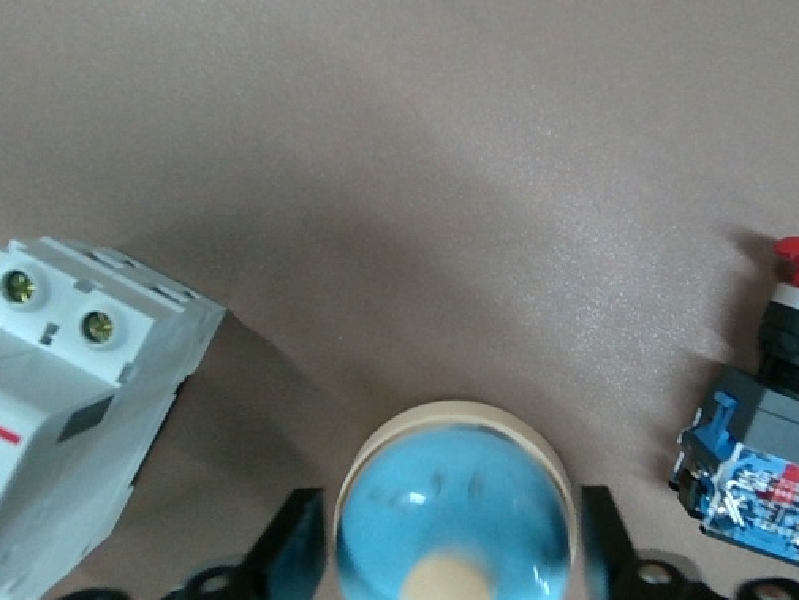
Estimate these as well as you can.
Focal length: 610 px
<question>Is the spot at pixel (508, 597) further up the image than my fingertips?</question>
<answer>no</answer>
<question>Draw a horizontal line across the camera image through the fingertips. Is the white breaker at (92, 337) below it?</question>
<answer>no</answer>
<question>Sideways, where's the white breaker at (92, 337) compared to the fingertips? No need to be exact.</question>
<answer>left: 3 in</answer>
